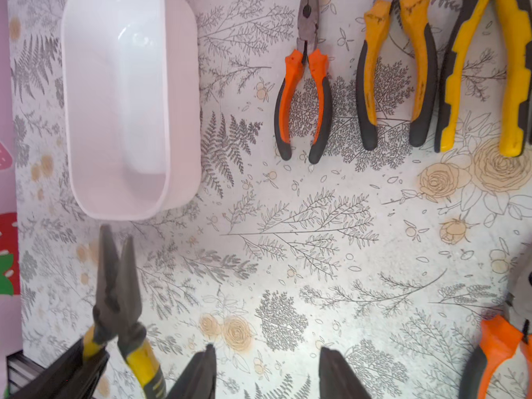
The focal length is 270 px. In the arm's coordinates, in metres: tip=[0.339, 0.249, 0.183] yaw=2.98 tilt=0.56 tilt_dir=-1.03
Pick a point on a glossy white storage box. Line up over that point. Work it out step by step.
Glossy white storage box: pixel (129, 27)
Spot straight below the gripper: (333, 266)
Gap right in the image ~ -0.262 m
Gap up in the image ~ 0.266 m
Image right, in the arm's axes = (cos(yaw), sin(yaw)) = (cos(2.98), sin(2.98)) = (-0.987, 0.161)
Image up, in the arm's axes = (-sin(yaw), cos(yaw)) = (-0.161, -0.987)
Move = gap right * image right + gap up * image up = -0.262 * (-0.987, 0.161) + 0.266 * (-0.161, -0.987) = (0.216, -0.305) m
Target = tip + move = (0.339, 0.249) + (0.216, -0.305) = (0.555, -0.056) m
Length of the move = sqrt(0.216**2 + (-0.305)**2) = 0.374 m
Lined up before moving (within 0.02 m)? 0.374 >= 0.02, so no
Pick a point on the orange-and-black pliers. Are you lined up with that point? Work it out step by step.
Orange-and-black pliers: pixel (307, 52)
Spot straight below the gripper: (333, 266)
Gap right in the image ~ -0.024 m
Gap up in the image ~ 0.186 m
Image right, in the arm's axes = (cos(yaw), sin(yaw)) = (cos(2.98), sin(2.98)) = (-0.987, 0.161)
Image up, in the arm's axes = (-sin(yaw), cos(yaw)) = (-0.161, -0.987)
Move = gap right * image right + gap up * image up = -0.024 * (-0.987, 0.161) + 0.186 * (-0.161, -0.987) = (-0.006, -0.187) m
Target = tip + move = (0.339, 0.249) + (-0.006, -0.187) = (0.333, 0.062) m
Length of the move = sqrt((-0.006)**2 + (-0.187)**2) = 0.187 m
Lined up (within 0.02 m)? 0.187 >= 0.02, so no
